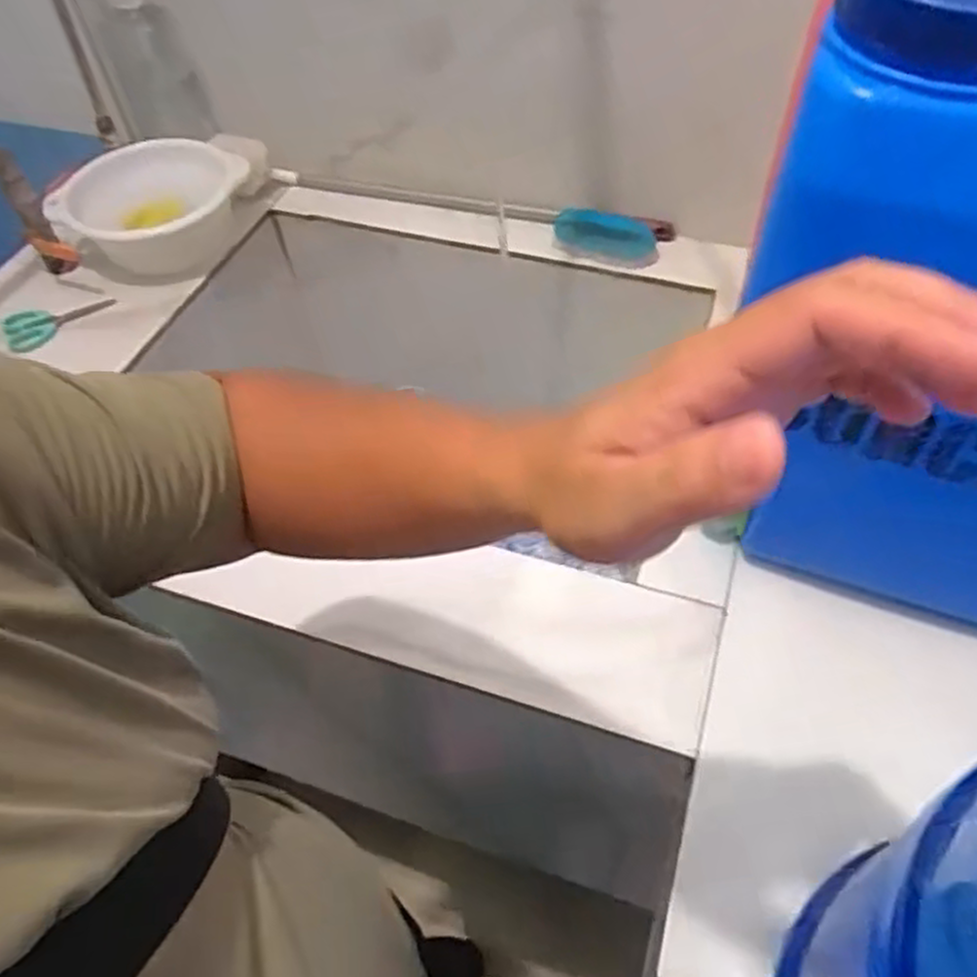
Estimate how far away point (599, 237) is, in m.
0.899
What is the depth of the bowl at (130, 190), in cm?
97.8
